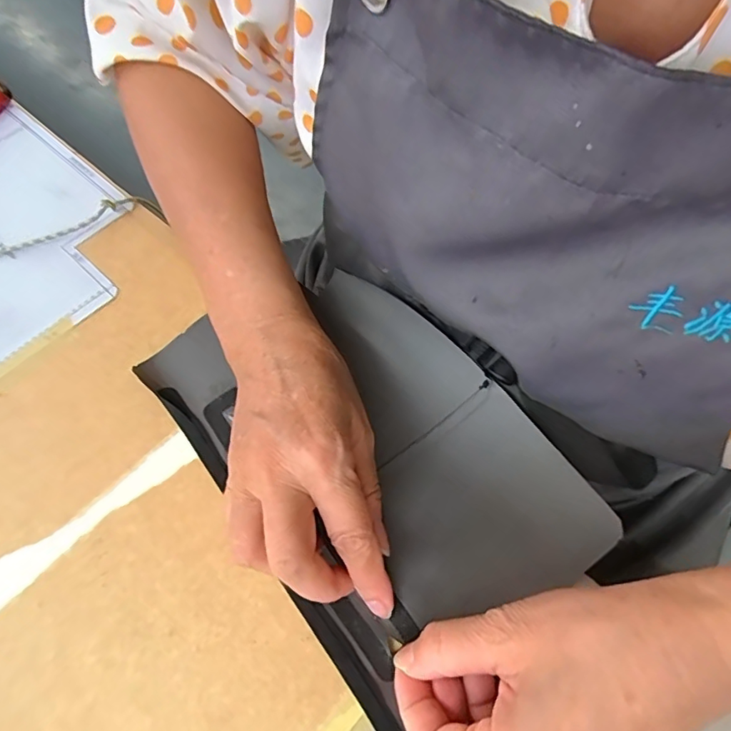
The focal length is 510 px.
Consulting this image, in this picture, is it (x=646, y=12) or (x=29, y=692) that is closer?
(x=646, y=12)

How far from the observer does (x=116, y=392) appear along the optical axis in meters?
0.302

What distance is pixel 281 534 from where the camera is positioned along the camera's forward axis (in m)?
0.222

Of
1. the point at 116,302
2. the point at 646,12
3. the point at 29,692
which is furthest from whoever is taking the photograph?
the point at 116,302

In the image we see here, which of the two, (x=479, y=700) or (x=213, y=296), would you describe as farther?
(x=213, y=296)

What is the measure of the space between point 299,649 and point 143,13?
1.159 ft

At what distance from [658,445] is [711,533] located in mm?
179

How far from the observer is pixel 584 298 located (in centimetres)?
20.8

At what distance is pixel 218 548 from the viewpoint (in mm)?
264

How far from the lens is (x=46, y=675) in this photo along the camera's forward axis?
0.231 meters

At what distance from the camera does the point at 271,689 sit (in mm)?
236

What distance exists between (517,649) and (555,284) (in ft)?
0.474

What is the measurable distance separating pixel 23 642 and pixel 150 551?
0.234ft

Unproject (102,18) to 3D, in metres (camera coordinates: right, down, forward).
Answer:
(-0.152, -0.198, 0.296)

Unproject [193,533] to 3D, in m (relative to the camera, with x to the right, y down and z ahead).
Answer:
(-0.094, 0.092, 0.268)

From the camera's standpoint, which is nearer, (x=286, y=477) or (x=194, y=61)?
(x=286, y=477)

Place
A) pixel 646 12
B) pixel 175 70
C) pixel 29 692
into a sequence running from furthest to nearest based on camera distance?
1. pixel 175 70
2. pixel 29 692
3. pixel 646 12

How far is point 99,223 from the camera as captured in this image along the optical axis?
0.359 meters

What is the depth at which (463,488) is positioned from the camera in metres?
0.289

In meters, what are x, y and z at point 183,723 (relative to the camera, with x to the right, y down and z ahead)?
(-0.085, 0.168, 0.225)

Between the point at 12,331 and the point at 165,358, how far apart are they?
10.1cm

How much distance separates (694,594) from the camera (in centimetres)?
18.4

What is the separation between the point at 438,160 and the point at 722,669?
20.6 centimetres
